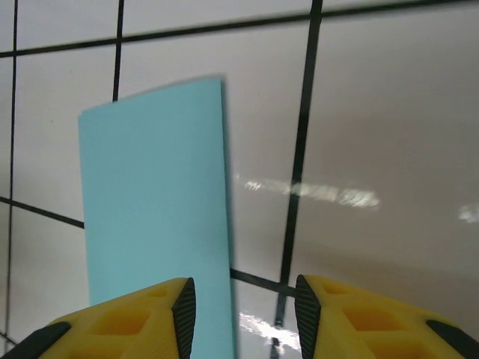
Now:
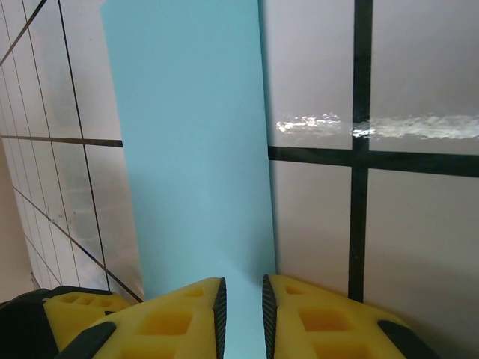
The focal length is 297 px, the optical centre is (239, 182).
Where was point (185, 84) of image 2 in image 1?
[158, 201]
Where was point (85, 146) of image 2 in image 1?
[13, 207]
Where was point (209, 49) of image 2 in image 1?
[184, 187]
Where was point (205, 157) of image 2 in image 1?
[166, 259]
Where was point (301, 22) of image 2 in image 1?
[256, 199]
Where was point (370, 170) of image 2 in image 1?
[288, 296]
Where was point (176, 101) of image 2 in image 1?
[145, 209]
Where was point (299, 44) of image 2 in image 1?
[253, 211]
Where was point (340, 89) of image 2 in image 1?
[275, 246]
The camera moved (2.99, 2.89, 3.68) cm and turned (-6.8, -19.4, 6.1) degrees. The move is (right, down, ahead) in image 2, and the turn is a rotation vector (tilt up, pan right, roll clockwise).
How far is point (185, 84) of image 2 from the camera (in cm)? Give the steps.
Match in image 1: (158, 201)
Lens distortion: small
With the camera's turn undone = (158, 201) rotated by (6.8, 19.4, -6.1) degrees = (261, 168)
Parallax in y = 168 - 84 = 84 px
Pixels from centre = 168 - 182 = -14 px
Depth = (focal length × move down - pixels from centre × move ahead) / parallax = (297 × 2.89 - (-14) × 3.68) / 84 = (858.33 - (-51.52)) / 84 = 909.85 / 84 = 10.8 cm
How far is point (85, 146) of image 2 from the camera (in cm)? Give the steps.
Match in image 1: (13, 207)
Lens distortion: small
With the camera's turn undone = (13, 207) rotated by (6.8, 19.4, -6.1) degrees = (145, 185)
Parallax in x = 145 - 85 = 60 px
Pixels from centre = 145 - 239 = -94 px
Depth = (focal length × move right - pixels from centre × move ahead) / parallax = (297 × 2.99 - (-94) × 3.68) / 60 = (888.03 - (-345.92)) / 60 = 1233.95 / 60 = 20.6 cm
